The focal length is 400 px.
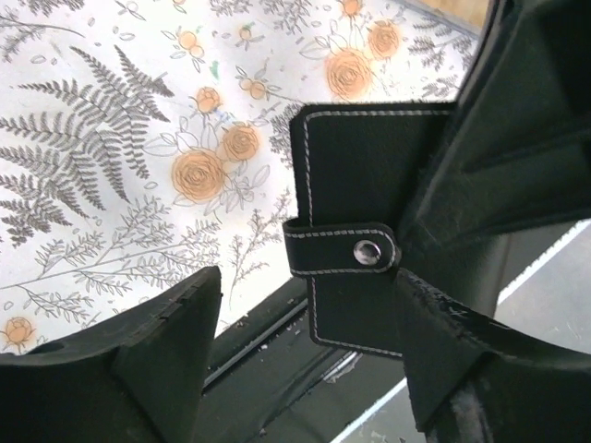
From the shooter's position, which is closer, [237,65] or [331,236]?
[331,236]

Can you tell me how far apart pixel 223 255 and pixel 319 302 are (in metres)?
0.169

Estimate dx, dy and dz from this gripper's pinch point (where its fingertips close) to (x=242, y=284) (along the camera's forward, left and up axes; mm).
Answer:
(182, 47, -32)

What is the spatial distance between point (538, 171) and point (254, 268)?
0.247 metres

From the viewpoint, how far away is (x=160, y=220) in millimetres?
308

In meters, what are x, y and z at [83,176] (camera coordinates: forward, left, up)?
(0.291, 0.153, 0.032)

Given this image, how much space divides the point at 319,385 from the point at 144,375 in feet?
0.995

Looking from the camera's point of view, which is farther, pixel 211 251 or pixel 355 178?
pixel 211 251

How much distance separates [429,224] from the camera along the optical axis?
0.132 m

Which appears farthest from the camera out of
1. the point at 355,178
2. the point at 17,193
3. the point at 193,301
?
the point at 17,193

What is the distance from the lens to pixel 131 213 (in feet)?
0.992

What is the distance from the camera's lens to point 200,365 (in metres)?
0.123

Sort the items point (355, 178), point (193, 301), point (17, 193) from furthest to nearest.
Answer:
1. point (17, 193)
2. point (355, 178)
3. point (193, 301)

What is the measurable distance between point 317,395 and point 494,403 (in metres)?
0.319

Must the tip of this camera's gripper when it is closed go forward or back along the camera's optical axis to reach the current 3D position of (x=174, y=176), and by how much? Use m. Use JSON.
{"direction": "forward", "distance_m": 0.157}

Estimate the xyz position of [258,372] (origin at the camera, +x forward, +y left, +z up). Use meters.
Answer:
(0.345, 0.032, -0.131)

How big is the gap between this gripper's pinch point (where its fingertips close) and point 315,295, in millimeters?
23

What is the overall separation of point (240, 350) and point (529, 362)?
0.306 m

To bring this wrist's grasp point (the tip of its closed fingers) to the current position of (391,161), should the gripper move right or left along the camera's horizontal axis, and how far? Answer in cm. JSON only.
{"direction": "right", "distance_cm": 2.9}

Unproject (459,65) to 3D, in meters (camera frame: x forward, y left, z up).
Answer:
(0.347, -0.146, 0.139)

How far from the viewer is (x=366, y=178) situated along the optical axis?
13.9cm

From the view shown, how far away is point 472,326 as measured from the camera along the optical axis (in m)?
0.088

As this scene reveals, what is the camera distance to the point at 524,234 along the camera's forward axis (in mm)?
387

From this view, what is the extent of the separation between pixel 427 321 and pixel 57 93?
11.41 inches

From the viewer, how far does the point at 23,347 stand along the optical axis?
298 mm

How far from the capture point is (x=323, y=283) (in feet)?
0.538
